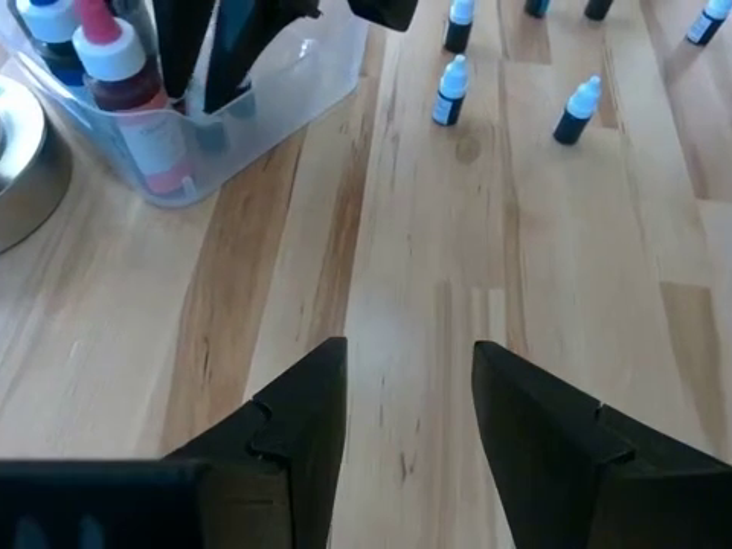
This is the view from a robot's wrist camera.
Operator: Robot, how far are your fingertips from the white cap at pixel [581, 104] (meters)?
Robot: 0.285 m
